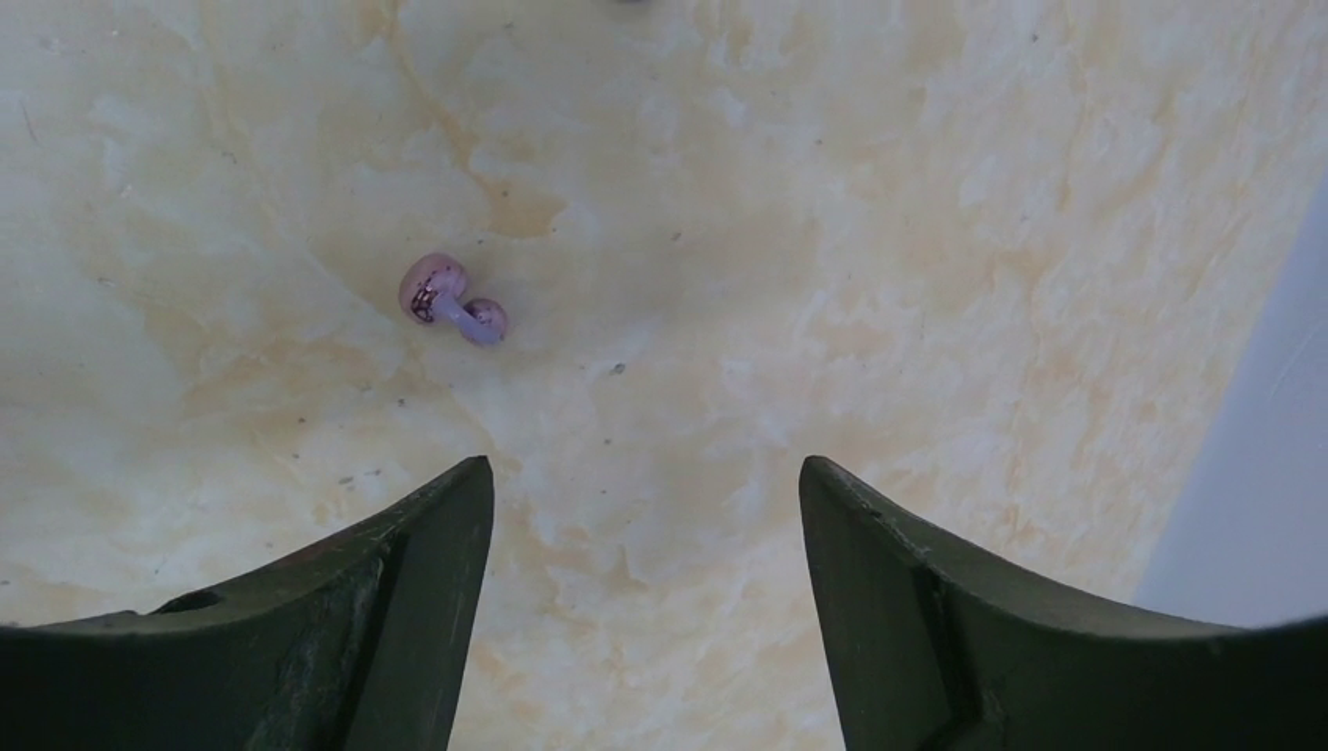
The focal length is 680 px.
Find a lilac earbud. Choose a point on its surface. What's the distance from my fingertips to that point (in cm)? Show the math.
Where the fingertips would meet: pixel (646, 473), depth ≈ 14.9 cm
Lilac earbud: pixel (436, 280), depth ≈ 16.1 cm
Ahead = object depth − fingertip depth = 16.1 − 14.9 = 1.2 cm
Right of the fingertips ≈ -5.0 cm
Down from the fingertips ≈ -4.4 cm
Distance = √(ahead² + right² + down²) = √(1.2² + (-5.0)² + (-4.4)²) = 6.8 cm
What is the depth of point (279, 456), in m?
0.176
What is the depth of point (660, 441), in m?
0.231
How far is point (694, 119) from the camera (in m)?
0.187
